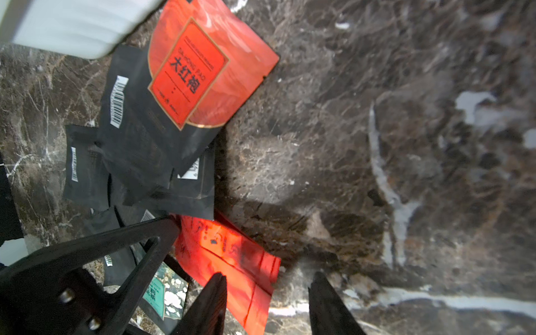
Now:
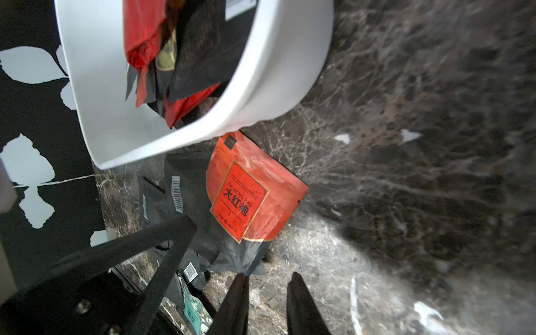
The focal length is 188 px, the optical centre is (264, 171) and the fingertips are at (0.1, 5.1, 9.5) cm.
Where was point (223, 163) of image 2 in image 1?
[176, 22]
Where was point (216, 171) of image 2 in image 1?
[165, 33]
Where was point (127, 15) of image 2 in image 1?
out of view
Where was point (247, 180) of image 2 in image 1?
[204, 45]
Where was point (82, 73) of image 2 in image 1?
out of view
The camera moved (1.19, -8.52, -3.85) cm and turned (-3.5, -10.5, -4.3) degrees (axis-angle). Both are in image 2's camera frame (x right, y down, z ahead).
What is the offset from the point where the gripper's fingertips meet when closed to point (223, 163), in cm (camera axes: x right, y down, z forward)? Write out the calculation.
In image 1: (176, 22)
Lens distortion: small
Without the rotation = (176, 22) rotated by (3.5, 10.5, 4.3) degrees = (223, 7)
Shift in y = 7 - 163 = -156 px
Pixels from centre = 7 - 171 = -164 px
Depth = (focal length · move down - pixels from centre · move ahead) / shift = (188 · (-8.52) - (-164) · (-3.85)) / (-156) = (-1601.76 - 631.4) / (-156) = -2233.16 / (-156) = 14.3 cm
Right of the camera = (x - centre x) · depth / focal length = (223 - 264) · 14.3 / 188 = -3.1 cm
Down from the camera = (y - centre y) · depth / focal length = (163 - 171) · 14.3 / 188 = -0.6 cm
Offset = (right, down, depth) - fingertips = (-3.1, -0.6, 14.3) - (0.1, 5.1, 9.5) = (-3.2, -5.7, 4.8) cm
Between the fingers? no
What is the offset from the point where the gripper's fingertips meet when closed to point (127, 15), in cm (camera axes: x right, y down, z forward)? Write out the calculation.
In image 1: out of view, so can't triangulate
Depth ≈ 11.4 cm
Right of the camera ≈ -8.4 cm
Down from the camera ≈ -8.9 cm
Offset = (right, down, depth) - fingertips = (-8.4, -8.9, 11.4) - (0.1, 5.1, 9.5) = (-8.5, -14.0, 1.9) cm
Between the fingers? no
